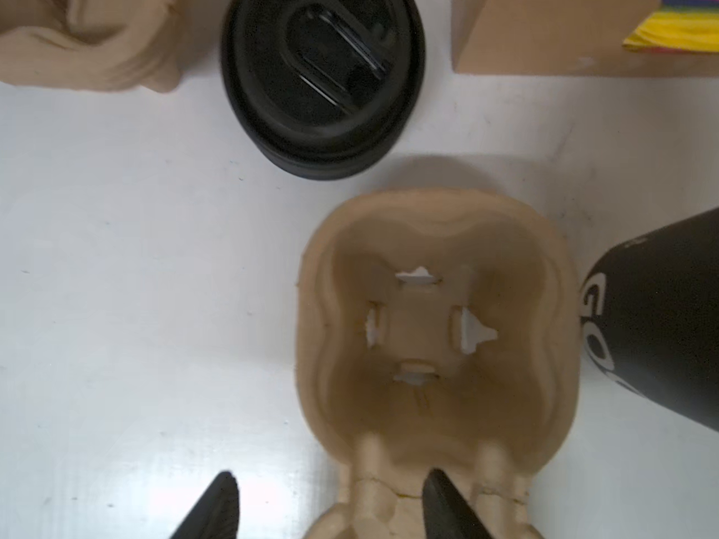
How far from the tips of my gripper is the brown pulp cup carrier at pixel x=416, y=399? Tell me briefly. Roughly 8.1 cm.
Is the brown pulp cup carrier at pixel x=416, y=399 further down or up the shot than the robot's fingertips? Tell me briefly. The brown pulp cup carrier at pixel x=416, y=399 is further up in the shot.
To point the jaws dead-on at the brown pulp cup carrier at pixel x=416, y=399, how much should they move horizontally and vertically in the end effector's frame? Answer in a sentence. Shift 4.0 cm to the right and 3.1 cm down.
